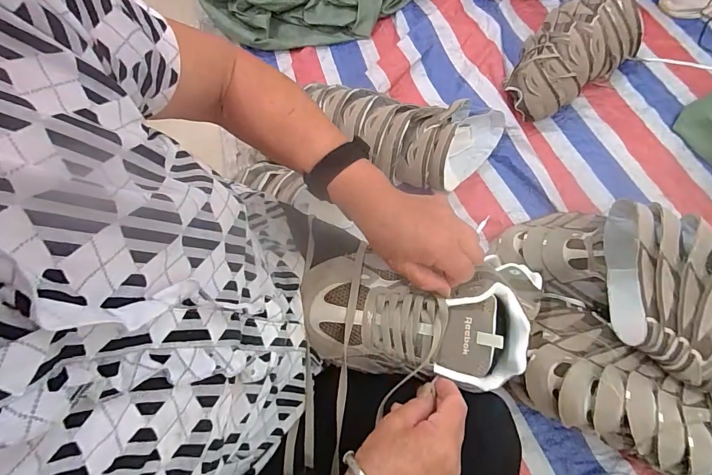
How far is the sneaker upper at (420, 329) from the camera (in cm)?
40.2
